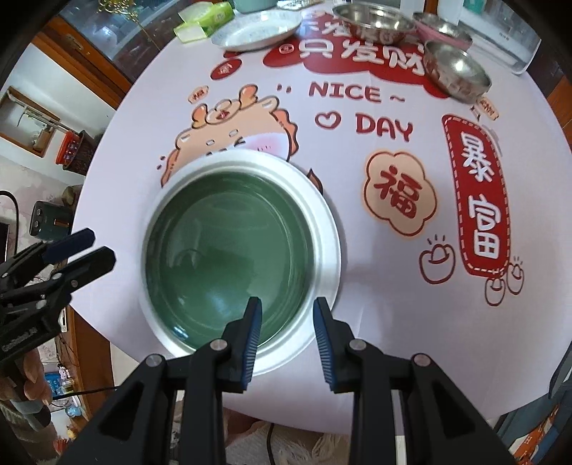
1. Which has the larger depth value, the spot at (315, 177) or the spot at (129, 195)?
I think the spot at (129, 195).
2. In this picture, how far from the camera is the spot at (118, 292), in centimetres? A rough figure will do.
The spot at (118, 292) sits about 24 centimeters away.
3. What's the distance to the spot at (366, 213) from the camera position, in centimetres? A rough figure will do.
Somewhere near 20 centimeters.
